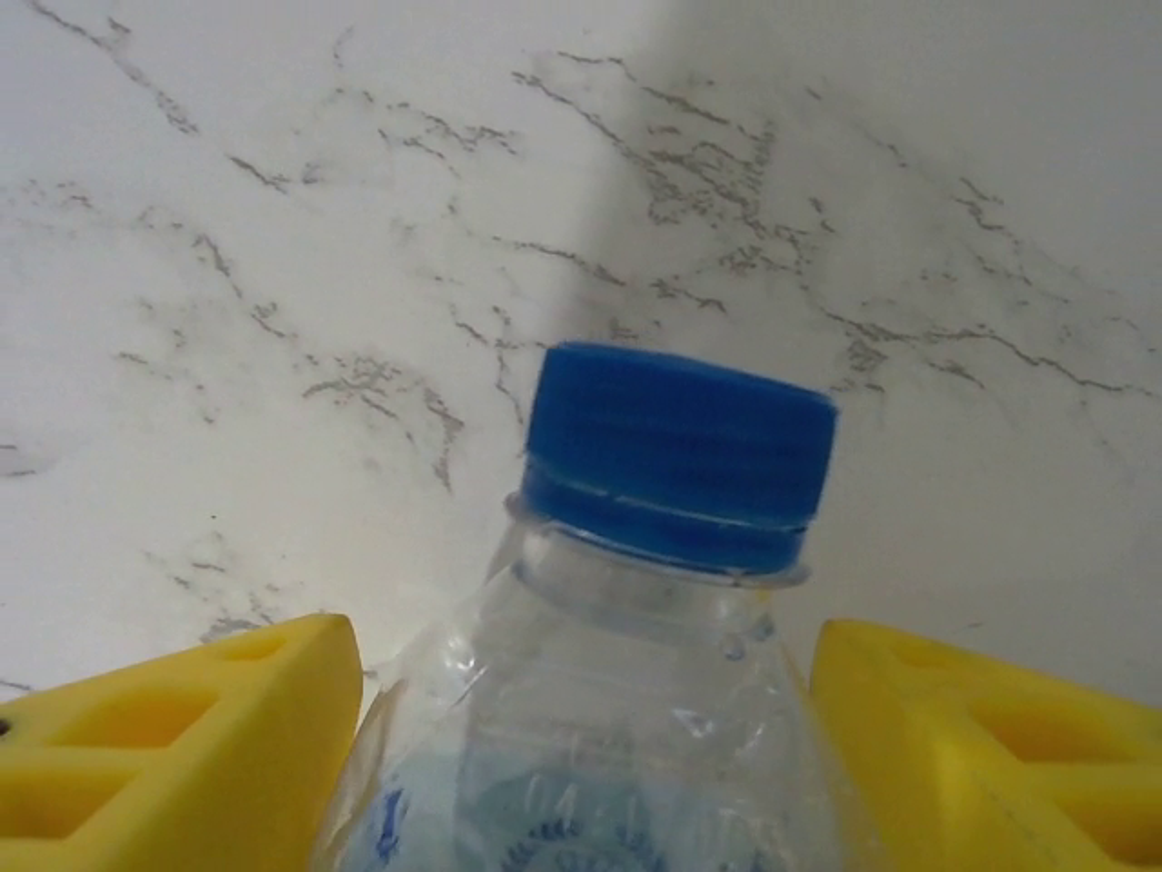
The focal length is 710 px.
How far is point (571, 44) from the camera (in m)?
0.10
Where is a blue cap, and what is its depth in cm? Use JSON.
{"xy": [683, 462], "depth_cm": 9.5}
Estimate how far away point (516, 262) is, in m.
0.10
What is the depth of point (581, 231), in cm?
10.3
